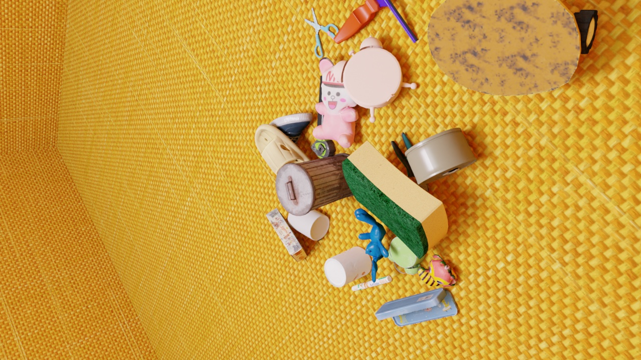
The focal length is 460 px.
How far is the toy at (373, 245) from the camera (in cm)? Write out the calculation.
Edges: (354, 212), (375, 280)
Actual size parallel to the image plane ~ 17.8 cm
Size in the image = sqrt((375 - 354)**2 + (280 - 212)**2) = 71 px
Depth = focal length * actual size / size in the image = 460 * 17.8 / 71 = 115.3 cm
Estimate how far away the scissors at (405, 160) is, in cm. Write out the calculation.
Edges: (402, 132), (427, 191)
Actual size parallel to the image plane ~ 14.7 cm
Size in the image = sqrt((427 - 402)**2 + (191 - 132)**2) = 64 px
Depth = focal length * actual size / size in the image = 460 * 14.7 / 64 = 105.7 cm
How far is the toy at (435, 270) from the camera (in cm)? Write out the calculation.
Edges: (430, 260), (454, 284)
Actual size parallel to the image plane ~ 8.0 cm
Size in the image = sqrt((454 - 430)**2 + (284 - 260)**2) = 34 px
Depth = focal length * actual size / size in the image = 460 * 8.0 / 34 = 108.2 cm
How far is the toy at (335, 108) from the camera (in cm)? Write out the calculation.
Edges: (341, 60), (334, 140)
Actual size parallel to the image plane ~ 20.1 cm
Size in the image = sqrt((341 - 334)**2 + (140 - 60)**2) = 80 px
Depth = focal length * actual size / size in the image = 460 * 20.1 / 80 = 115.6 cm
